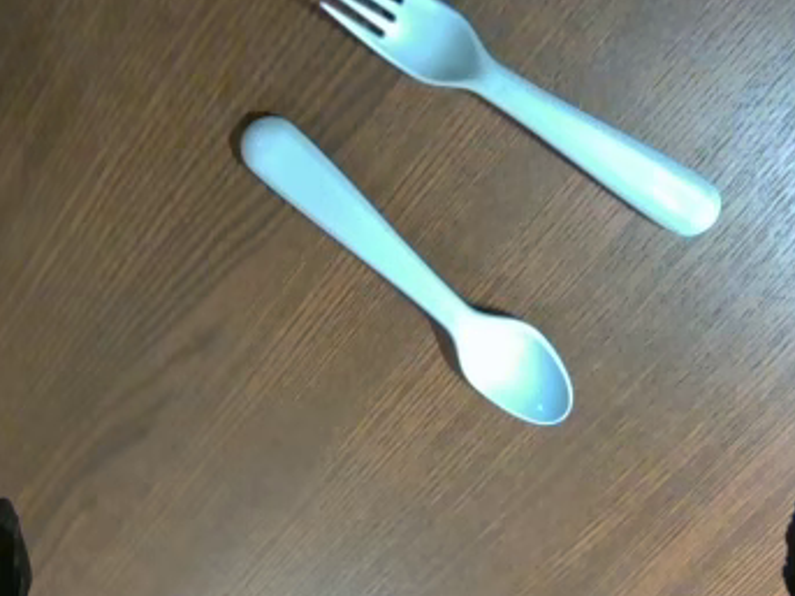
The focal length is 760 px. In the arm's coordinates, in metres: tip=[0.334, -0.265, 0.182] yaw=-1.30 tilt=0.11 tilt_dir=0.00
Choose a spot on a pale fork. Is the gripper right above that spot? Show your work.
Pale fork: at (406, 24)
Going straight down, the gripper lands at: (375, 195)
Offset right in the picture ≈ 0.010 m
Offset up in the picture ≈ 0.059 m
Picture right, in the arm's axes = (cos(yaw), sin(yaw)) = (cos(-1.30), sin(-1.30)) = (0.267, -0.964)
Picture up, in the arm's axes = (-sin(yaw), cos(yaw)) = (0.964, 0.267)
Move = offset right × picture right + offset up × picture up = 0.010 × (0.267, -0.964) + 0.059 × (0.964, 0.267) = (0.060, 0.006) m
Goal = tip + move = (0.334, -0.265) + (0.060, 0.006) = (0.394, -0.259) m
Length of the move = √(0.060² + 0.006²) = 0.060 m
Lined up (within 0.02 m)? 0.060 ≥ 0.02, so no
